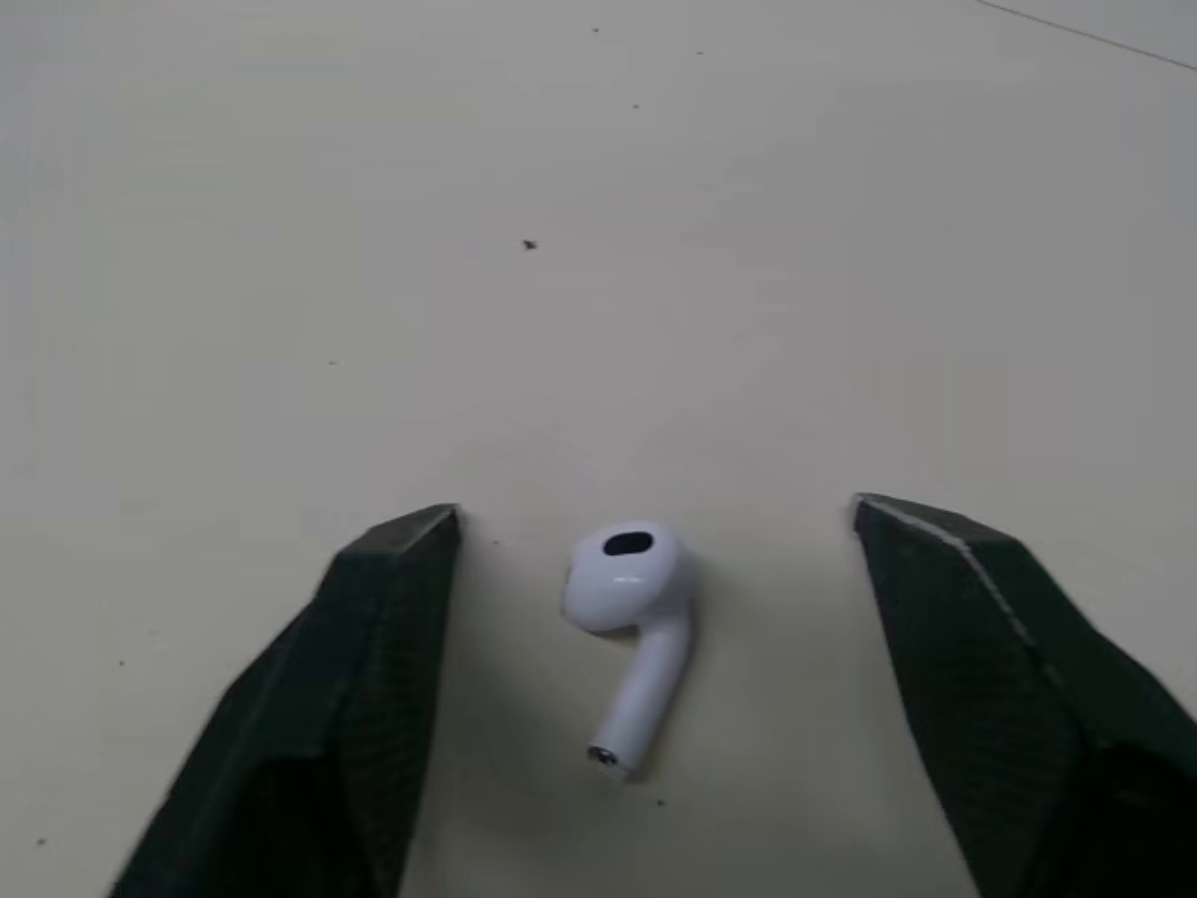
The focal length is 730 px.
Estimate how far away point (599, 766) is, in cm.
8.6
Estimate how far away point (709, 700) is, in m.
0.091
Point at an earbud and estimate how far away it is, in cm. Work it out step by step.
Pixel: (629, 579)
Edge pixels: (630, 524), (630, 781)
Span in pixels = 781 - 524 = 257 px
Physical span ≈ 3.1 cm
Depth = focal length · physical span / span in pixels = 730 · 3.1 / 257 = 8.8 cm
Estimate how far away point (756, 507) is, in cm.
10.3
